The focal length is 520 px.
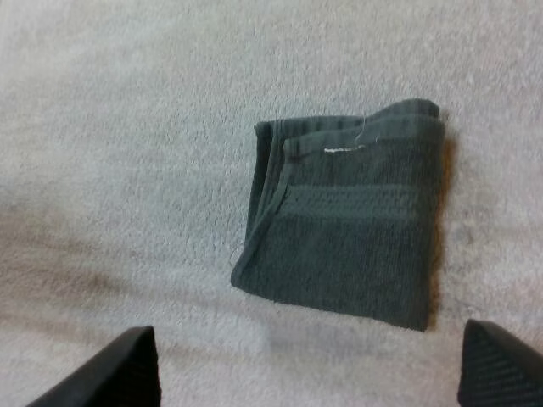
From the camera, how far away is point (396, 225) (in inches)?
13.63

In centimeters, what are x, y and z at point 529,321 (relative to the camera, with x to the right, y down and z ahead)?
(15.3, 6.7, 31.8)

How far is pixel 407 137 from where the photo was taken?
1.146ft

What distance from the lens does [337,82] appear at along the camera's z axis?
43.0cm

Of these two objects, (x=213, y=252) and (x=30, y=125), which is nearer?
(x=213, y=252)

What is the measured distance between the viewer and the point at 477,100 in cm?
37.0

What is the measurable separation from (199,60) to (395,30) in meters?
0.196

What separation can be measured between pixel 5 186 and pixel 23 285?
0.130 meters

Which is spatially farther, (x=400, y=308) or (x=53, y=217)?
(x=53, y=217)

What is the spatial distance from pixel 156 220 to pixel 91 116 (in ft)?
0.544

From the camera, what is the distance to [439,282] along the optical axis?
348mm

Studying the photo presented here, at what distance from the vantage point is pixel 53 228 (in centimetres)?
54.5

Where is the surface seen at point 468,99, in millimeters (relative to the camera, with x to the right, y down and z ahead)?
(137, -80, 373)

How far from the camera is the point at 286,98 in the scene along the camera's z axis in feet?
1.477

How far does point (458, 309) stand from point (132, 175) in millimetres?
330

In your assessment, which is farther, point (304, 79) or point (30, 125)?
point (30, 125)

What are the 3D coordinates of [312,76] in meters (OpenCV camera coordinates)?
(0.030, -0.116, 0.443)

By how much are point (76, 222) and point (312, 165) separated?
10.83 inches

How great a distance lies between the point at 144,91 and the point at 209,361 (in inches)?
11.26

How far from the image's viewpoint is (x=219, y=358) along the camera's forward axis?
0.414 m

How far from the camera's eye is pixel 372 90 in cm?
41.2
